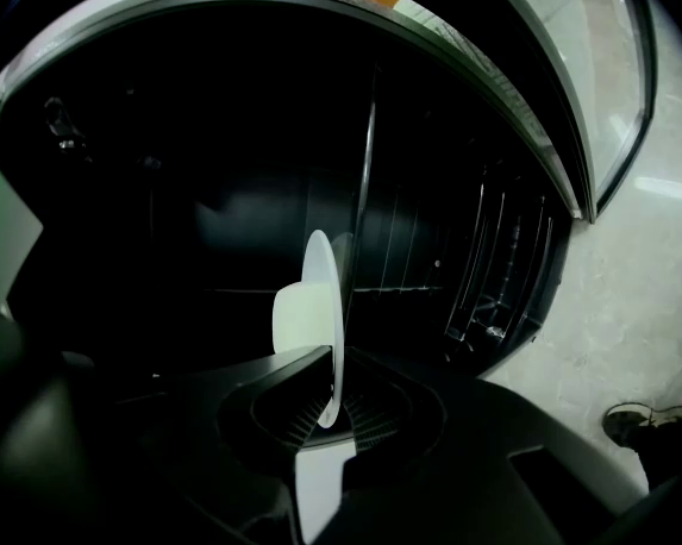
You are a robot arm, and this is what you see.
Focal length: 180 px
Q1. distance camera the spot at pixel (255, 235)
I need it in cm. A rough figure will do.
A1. 32cm

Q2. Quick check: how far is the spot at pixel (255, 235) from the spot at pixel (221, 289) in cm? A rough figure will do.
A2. 14cm

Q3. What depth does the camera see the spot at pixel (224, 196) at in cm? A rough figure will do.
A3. 28cm

